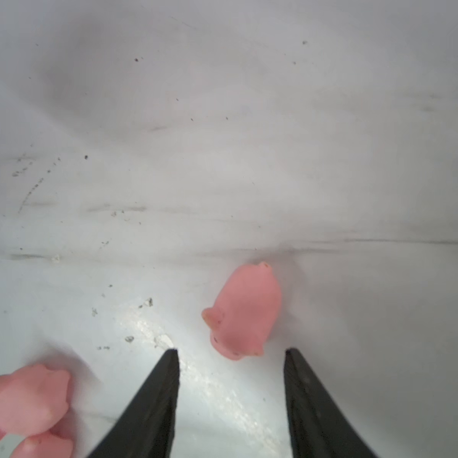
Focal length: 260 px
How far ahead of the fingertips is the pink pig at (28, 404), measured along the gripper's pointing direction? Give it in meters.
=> Looks like 0.019 meters.
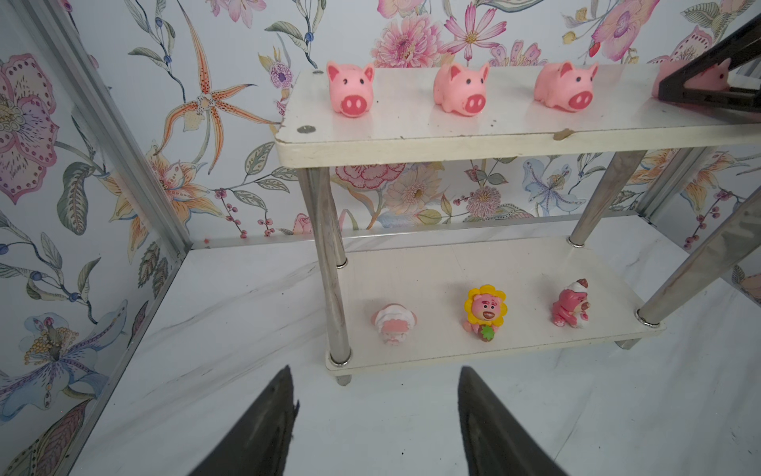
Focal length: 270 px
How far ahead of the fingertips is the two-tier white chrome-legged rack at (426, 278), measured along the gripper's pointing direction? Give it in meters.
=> Looks like 0.307 meters.
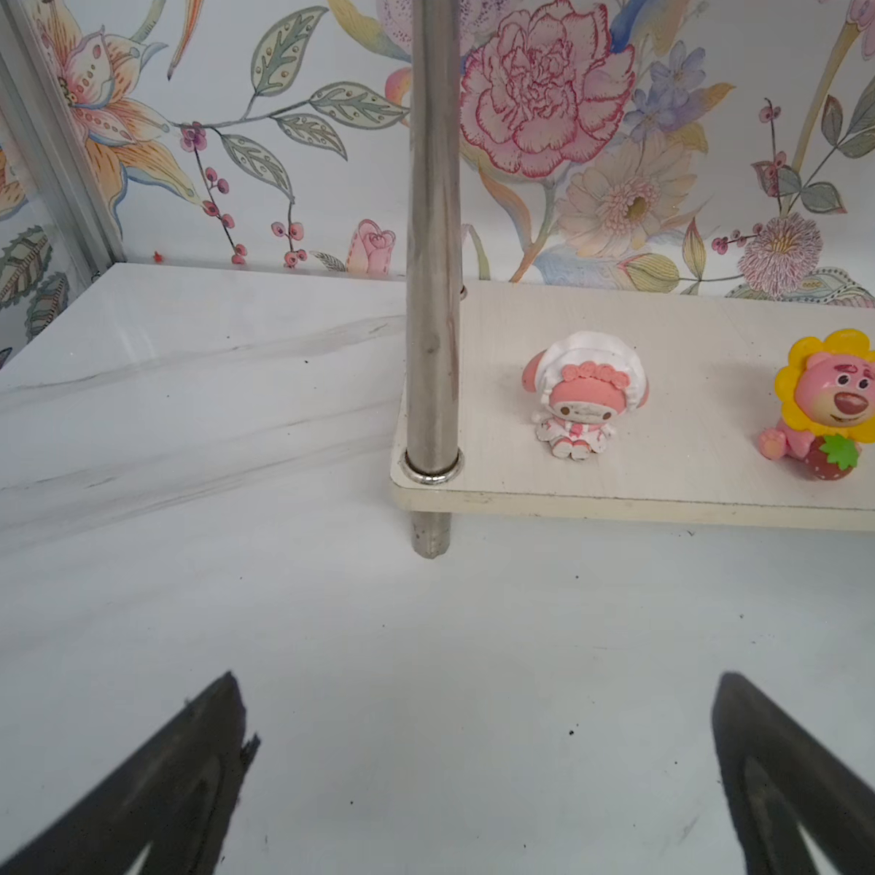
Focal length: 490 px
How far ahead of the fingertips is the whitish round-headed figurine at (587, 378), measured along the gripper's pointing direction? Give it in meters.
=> Looks like 0.143 meters.
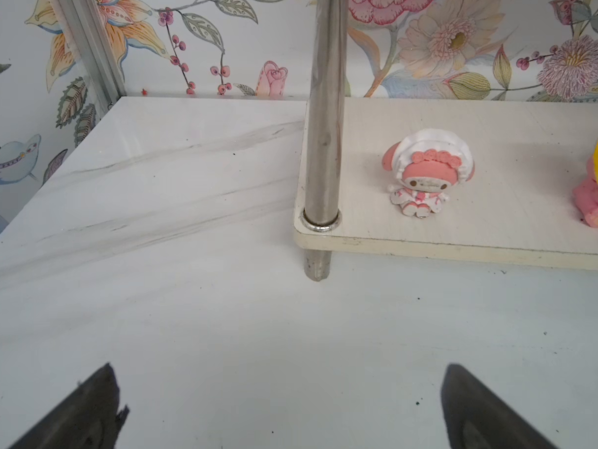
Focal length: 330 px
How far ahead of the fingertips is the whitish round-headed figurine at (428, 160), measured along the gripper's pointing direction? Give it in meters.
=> Looks like 0.140 meters.
